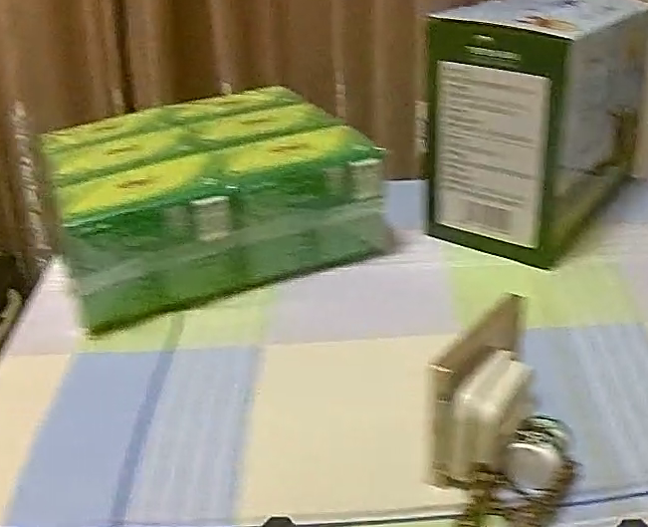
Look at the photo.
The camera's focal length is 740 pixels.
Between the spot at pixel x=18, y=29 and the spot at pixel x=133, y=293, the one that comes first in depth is the spot at pixel x=133, y=293.
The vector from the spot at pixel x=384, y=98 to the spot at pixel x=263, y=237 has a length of 1.026 m.
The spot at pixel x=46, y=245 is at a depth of 1.666 m.
